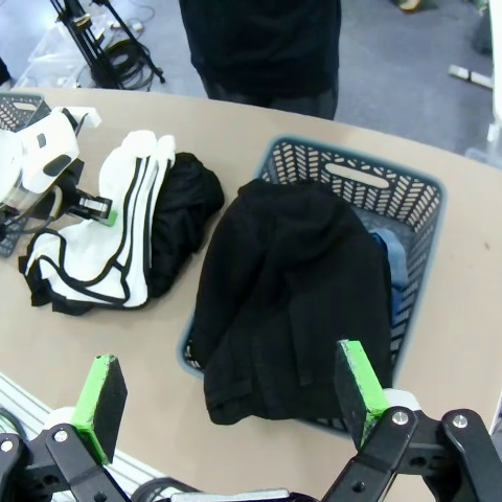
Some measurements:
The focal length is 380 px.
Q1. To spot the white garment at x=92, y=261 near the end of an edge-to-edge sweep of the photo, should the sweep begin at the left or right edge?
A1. right

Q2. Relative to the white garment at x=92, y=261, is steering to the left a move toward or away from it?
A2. toward

